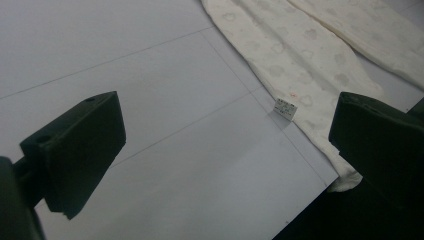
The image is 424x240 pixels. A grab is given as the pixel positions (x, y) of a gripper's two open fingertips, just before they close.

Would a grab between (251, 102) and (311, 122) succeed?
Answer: Yes

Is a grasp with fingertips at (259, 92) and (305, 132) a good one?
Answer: Yes

